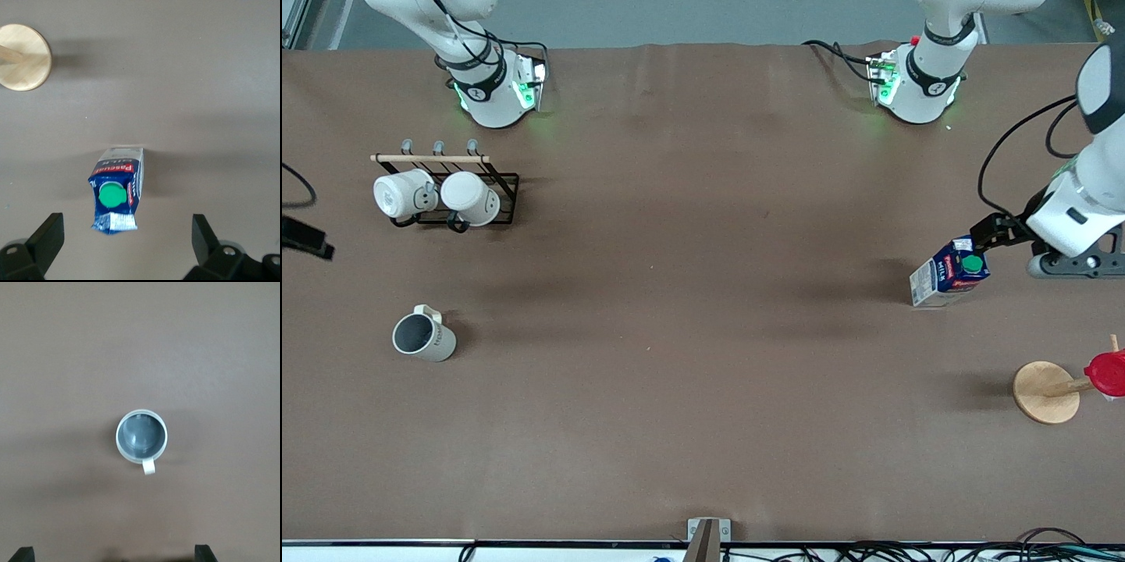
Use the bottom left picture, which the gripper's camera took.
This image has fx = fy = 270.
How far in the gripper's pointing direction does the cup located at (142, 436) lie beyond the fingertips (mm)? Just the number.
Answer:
360
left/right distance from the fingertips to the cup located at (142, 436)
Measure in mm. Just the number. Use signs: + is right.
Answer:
+33
